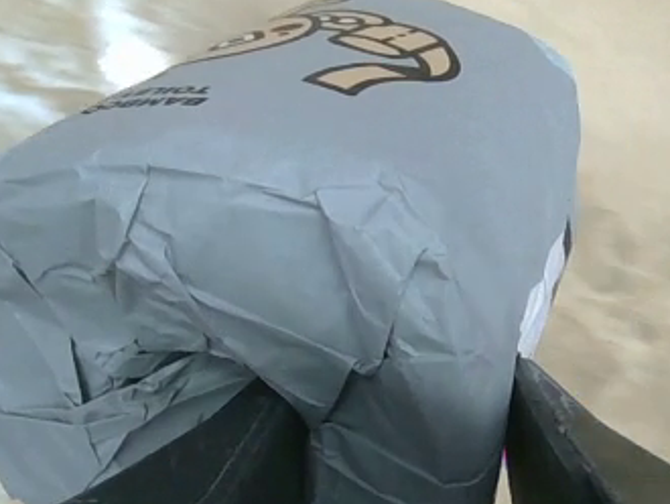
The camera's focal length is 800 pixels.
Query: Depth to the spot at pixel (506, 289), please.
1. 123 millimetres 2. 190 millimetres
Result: 1. 123 millimetres
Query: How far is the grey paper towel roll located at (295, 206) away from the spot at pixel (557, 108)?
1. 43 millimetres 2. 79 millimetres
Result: 2. 79 millimetres
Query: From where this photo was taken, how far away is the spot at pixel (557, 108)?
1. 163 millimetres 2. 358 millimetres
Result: 1. 163 millimetres
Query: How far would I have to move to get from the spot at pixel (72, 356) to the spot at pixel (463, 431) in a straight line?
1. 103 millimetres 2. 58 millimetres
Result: 2. 58 millimetres
